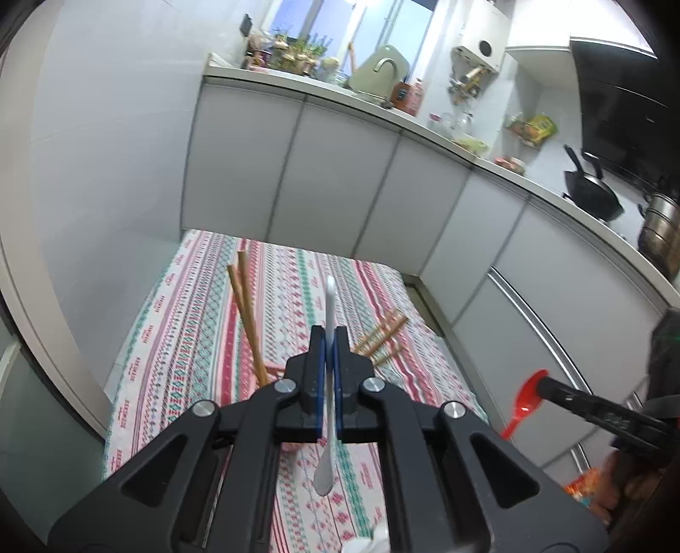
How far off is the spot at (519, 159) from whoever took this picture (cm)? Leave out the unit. 110.0
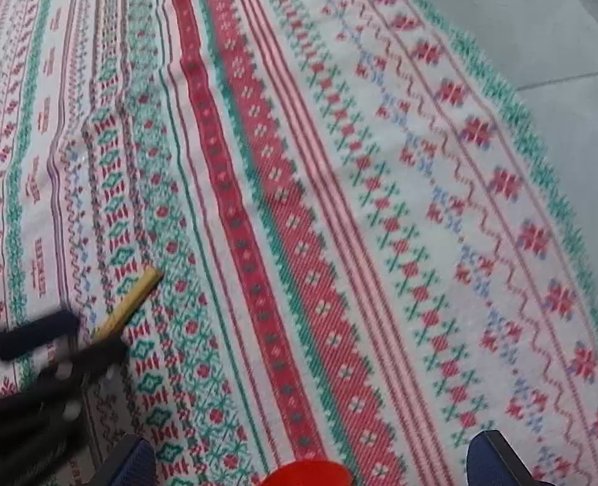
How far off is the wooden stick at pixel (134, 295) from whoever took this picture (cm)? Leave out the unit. 20.5
